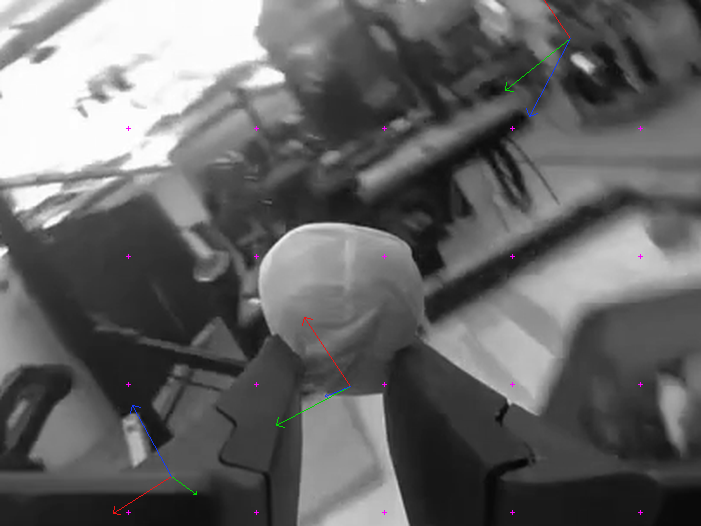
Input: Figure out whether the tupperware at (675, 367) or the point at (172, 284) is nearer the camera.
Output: the tupperware at (675, 367)
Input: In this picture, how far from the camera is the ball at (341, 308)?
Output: 9.9 cm
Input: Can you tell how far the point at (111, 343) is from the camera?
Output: 75.3 cm
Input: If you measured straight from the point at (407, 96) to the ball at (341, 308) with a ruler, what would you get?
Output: 100.7 cm
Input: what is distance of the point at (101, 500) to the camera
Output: 3.3 cm
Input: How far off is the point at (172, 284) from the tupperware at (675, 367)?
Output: 398.2 cm
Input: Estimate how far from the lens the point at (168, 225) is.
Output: 406.2 cm
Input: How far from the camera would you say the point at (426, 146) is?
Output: 130.6 cm
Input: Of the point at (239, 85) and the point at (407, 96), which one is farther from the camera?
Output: the point at (239, 85)
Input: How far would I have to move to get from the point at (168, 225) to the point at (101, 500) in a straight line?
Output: 425.8 cm
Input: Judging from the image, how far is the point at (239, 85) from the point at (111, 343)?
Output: 372.1 cm
